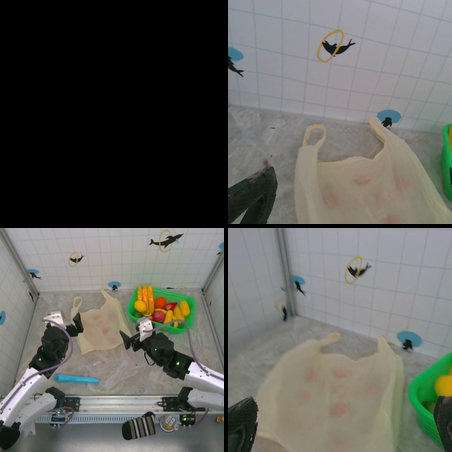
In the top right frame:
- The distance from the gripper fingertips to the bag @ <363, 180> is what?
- 0.386 m
